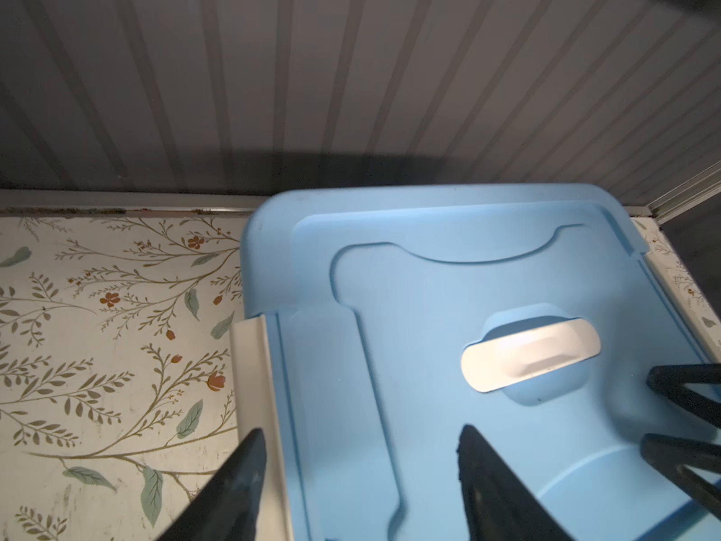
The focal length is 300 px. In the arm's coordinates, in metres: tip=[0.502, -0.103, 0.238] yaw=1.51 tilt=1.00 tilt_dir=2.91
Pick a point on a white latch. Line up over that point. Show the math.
White latch: pixel (256, 375)
Spot straight below the gripper: (331, 449)
Offset right in the picture ≈ -0.037 m
Offset up in the picture ≈ 0.028 m
Picture right, in the arm's axes = (cos(yaw), sin(yaw)) = (cos(1.51), sin(1.51)) = (0.061, 0.998)
Picture up, in the arm's axes = (-sin(yaw), cos(yaw)) = (-0.998, 0.061)
Move = offset right × picture right + offset up × picture up = -0.037 × (0.061, 0.998) + 0.028 × (-0.998, 0.061) = (-0.030, -0.035) m
Target = tip + move = (0.502, -0.103) + (-0.030, -0.035) = (0.472, -0.138) m
Length of the move = √((-0.030)² + (-0.035)²) = 0.046 m
Already lined up (within 0.02 m)? 0.046 ≥ 0.02, so no
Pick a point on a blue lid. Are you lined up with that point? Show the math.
Blue lid: pixel (444, 281)
Spot straight below the gripper: (331, 449)
Offset right in the picture ≈ 0.067 m
Offset up in the picture ≈ 0.084 m
Picture right, in the arm's axes = (cos(yaw), sin(yaw)) = (cos(1.51), sin(1.51)) = (0.061, 0.998)
Picture up, in the arm's axes = (-sin(yaw), cos(yaw)) = (-0.998, 0.061)
Move = offset right × picture right + offset up × picture up = 0.067 × (0.061, 0.998) + 0.084 × (-0.998, 0.061) = (-0.080, 0.072) m
Target = tip + move = (0.502, -0.103) + (-0.080, 0.072) = (0.422, -0.031) m
Length of the move = √((-0.080)² + 0.072²) = 0.108 m
Lined up (within 0.02 m)? 0.108 ≥ 0.02, so no
